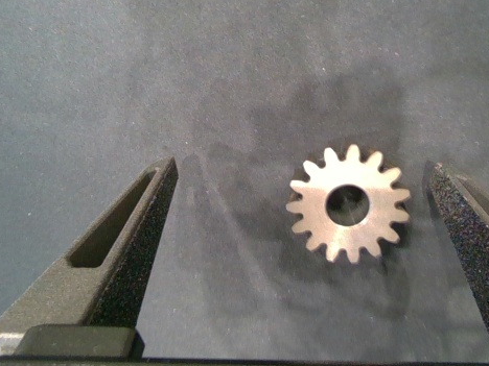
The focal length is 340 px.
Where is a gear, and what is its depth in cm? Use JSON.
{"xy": [346, 203], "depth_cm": 13.9}
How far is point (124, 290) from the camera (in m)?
0.081
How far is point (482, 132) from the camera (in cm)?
13.0
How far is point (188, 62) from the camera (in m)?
0.136
